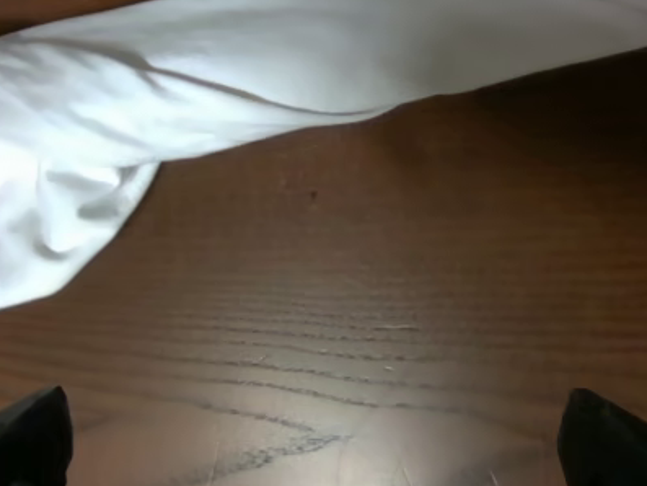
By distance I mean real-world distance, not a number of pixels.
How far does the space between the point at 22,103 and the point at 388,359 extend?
0.20m

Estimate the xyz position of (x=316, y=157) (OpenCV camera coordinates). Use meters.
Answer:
(-0.003, -0.036, 0.221)

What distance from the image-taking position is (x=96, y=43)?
23.7 cm

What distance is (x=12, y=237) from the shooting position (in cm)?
25.4

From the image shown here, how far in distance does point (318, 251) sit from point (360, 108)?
0.06 meters

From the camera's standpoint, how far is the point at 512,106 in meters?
0.20

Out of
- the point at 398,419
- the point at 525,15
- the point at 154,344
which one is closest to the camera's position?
the point at 525,15

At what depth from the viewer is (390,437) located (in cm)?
22.3

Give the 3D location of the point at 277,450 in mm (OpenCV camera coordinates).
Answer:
(-20, 92, 234)

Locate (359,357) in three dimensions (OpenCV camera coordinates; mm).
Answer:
(15, 48, 223)

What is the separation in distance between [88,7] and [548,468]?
280mm

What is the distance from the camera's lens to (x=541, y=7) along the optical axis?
19.9 cm

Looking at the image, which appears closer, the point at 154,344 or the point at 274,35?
the point at 274,35

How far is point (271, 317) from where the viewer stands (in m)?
0.23

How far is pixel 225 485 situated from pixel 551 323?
0.16 meters

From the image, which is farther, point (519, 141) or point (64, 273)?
point (64, 273)

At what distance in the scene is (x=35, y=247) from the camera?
0.25 meters

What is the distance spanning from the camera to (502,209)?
20.7 cm

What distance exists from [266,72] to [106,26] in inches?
3.15

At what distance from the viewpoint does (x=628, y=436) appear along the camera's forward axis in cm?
7.7

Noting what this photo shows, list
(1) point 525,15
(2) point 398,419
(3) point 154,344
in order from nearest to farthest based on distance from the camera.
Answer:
(1) point 525,15, (2) point 398,419, (3) point 154,344

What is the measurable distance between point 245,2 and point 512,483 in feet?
0.74
